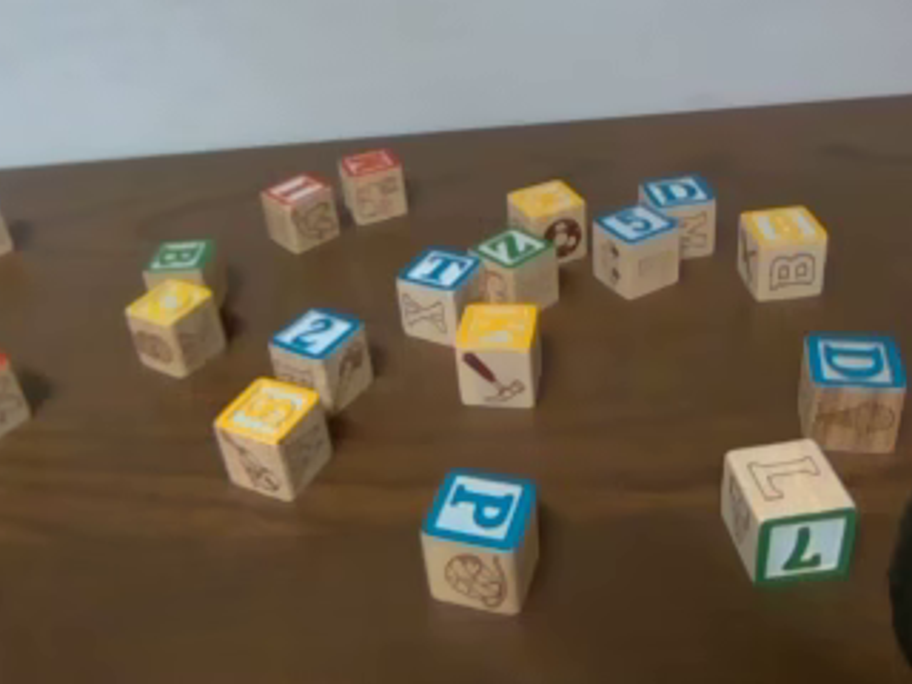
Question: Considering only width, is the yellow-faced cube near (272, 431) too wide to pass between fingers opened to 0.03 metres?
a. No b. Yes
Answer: b.

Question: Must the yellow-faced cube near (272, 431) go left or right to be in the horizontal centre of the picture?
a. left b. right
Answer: b.

